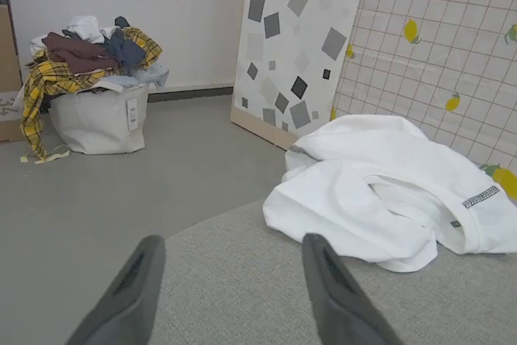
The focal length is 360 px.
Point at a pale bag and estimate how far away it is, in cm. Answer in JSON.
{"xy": [95, 118], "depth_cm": 125.0}
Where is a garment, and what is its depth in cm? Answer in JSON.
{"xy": [380, 190], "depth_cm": 36.9}
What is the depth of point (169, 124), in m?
1.697
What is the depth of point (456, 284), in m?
0.318
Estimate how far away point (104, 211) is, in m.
1.069
